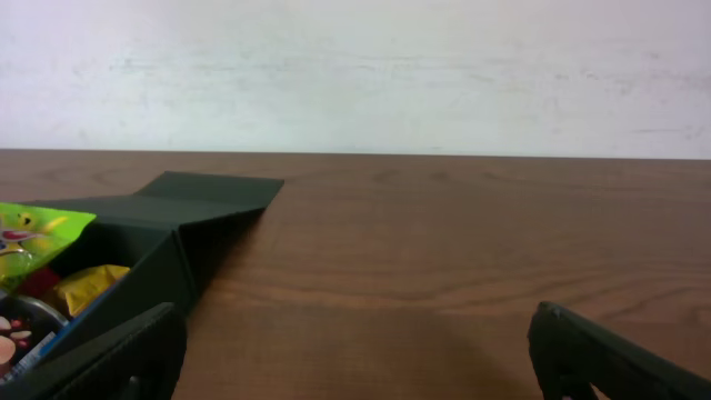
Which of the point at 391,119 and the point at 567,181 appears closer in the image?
the point at 567,181

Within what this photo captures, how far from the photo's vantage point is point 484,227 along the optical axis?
0.422 metres

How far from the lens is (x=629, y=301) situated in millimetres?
319

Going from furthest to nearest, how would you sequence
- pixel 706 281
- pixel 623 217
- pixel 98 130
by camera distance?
1. pixel 98 130
2. pixel 623 217
3. pixel 706 281

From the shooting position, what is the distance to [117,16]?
551mm

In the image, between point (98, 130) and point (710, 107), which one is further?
point (98, 130)

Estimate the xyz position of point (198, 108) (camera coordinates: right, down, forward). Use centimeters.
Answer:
(-26.1, -15.3, 60.9)

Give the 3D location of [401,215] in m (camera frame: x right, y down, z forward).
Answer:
(0.061, 0.020, 0.449)

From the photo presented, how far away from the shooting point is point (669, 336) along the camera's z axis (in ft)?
0.943

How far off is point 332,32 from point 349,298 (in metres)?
0.399

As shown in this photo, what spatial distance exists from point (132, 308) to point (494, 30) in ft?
1.808

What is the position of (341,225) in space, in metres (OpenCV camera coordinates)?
(-0.013, 0.032, 0.432)

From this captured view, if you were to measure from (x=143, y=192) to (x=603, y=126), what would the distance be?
2.321ft

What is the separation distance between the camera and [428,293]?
33.2 centimetres

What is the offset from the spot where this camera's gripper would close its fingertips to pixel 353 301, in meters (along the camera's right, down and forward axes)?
(0.002, 0.059, 0.232)

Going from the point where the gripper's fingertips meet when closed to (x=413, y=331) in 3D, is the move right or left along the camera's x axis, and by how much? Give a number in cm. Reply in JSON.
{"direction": "right", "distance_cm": 5.1}

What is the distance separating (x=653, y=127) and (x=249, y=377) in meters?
0.674

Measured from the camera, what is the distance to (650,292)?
1.077 feet

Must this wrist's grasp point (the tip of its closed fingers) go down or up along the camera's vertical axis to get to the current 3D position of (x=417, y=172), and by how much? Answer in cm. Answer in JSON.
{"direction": "up", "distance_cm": 7.4}

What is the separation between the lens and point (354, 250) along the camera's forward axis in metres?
0.389

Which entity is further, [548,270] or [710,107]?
[710,107]

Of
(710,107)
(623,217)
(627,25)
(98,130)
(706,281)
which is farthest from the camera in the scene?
(98,130)

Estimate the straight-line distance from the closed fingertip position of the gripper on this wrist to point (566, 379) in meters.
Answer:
0.050

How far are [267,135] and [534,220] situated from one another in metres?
0.434

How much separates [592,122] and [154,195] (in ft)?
2.202

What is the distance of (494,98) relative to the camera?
0.563m

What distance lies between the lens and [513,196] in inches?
19.04
